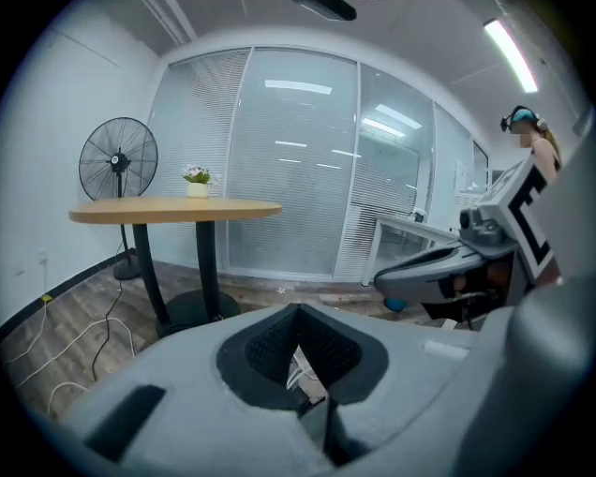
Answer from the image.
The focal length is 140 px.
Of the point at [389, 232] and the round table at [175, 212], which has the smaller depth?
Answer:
That's the round table at [175, 212].
